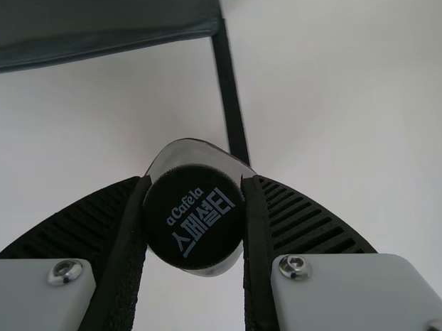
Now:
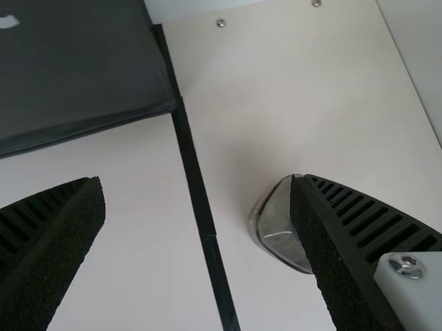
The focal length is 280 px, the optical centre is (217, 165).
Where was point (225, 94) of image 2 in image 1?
[275, 22]
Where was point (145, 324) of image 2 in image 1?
[168, 270]
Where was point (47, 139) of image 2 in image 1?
[62, 53]
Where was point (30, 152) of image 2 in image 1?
[42, 68]
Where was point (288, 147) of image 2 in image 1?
[342, 91]
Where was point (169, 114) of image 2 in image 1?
[208, 38]
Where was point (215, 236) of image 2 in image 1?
hidden
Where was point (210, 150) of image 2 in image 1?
[253, 86]
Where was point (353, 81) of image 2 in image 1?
[426, 20]
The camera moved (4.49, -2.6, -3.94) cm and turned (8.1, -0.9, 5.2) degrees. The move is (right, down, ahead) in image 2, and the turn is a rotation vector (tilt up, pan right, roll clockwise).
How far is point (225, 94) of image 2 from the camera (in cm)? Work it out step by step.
Match in image 1: (275, 22)
Lens distortion: small
With the camera's turn undone = (275, 22) rotated by (-8.1, 0.9, -5.2) degrees = (265, 64)
Shift in x = 265 - 225 = 40 px
Pixels from centre = 265 - 217 = 48 px
Depth = (focal length × move right - pixels from centre × move ahead) / shift = (280 × 4.49 - 48 × (-3.94)) / 40 = (1257.2 - (-189.12)) / 40 = 1446.32 / 40 = 36.2 cm
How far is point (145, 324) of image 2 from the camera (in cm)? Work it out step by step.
Match in image 1: (168, 270)
Lens distortion: small
With the camera's turn undone = (168, 270) rotated by (-8.1, 0.9, -5.2) degrees = (182, 322)
Shift in x = 182 - 145 = 37 px
Pixels from centre = 182 - 217 = -35 px
Depth = (focal length × move right - pixels from centre × move ahead) / shift = (280 × 4.49 - (-35) × (-3.94)) / 37 = (1257.2 - 137.9) / 37 = 1119.3 / 37 = 30.3 cm
